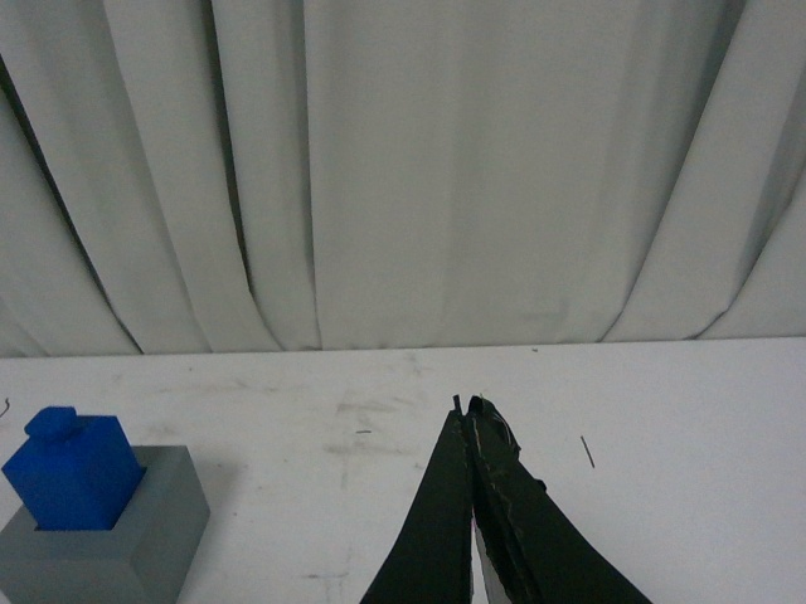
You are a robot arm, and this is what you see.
range to the blue block @ x=71, y=471 (metres): 0.277
the blue block @ x=71, y=471 width estimate (metres): 0.072
